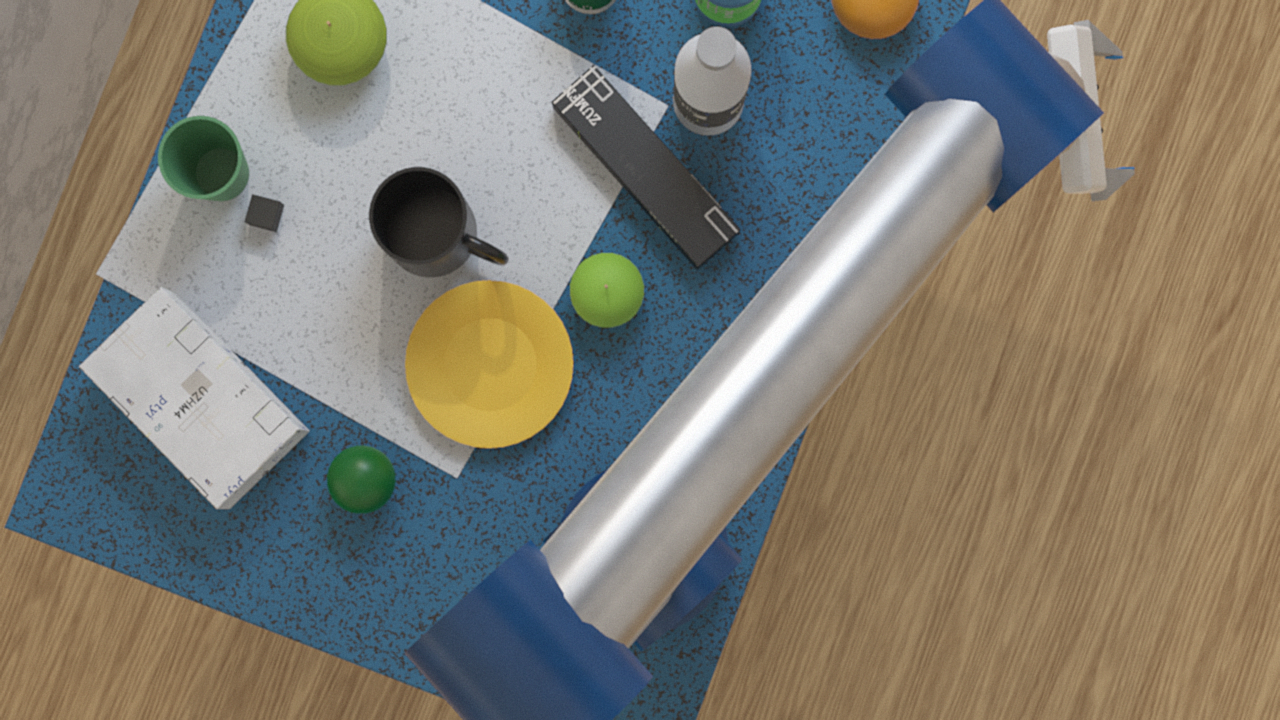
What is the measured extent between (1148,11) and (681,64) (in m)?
1.096

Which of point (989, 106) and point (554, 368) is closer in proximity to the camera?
point (989, 106)

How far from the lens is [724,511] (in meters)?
1.498

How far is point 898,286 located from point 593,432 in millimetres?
432

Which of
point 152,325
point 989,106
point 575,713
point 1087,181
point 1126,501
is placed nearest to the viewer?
point 575,713

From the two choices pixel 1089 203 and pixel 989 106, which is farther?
pixel 1089 203

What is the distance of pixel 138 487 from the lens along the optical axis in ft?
6.314

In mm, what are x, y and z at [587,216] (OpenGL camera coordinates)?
(-44, 121, -1935)

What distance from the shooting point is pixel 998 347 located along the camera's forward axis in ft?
8.815

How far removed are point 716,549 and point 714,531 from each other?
292mm

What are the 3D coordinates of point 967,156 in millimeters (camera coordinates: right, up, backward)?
(229, 142, -1598)

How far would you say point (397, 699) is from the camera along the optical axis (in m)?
2.665

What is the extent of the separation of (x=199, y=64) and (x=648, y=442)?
66.1 centimetres

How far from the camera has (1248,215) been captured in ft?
8.843

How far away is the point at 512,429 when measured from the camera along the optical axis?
6.272 feet

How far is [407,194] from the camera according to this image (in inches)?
76.03

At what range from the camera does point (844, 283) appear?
1.547 meters
